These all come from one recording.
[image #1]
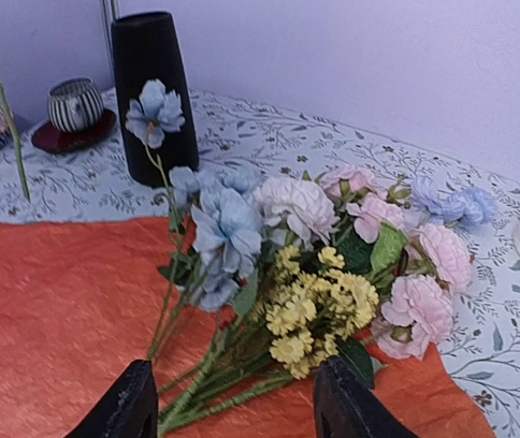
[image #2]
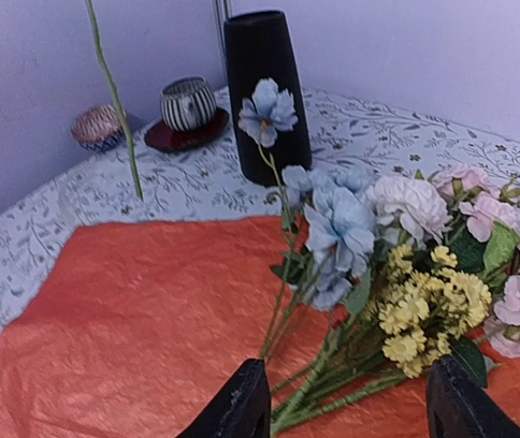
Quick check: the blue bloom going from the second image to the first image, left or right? left
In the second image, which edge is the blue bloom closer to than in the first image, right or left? right
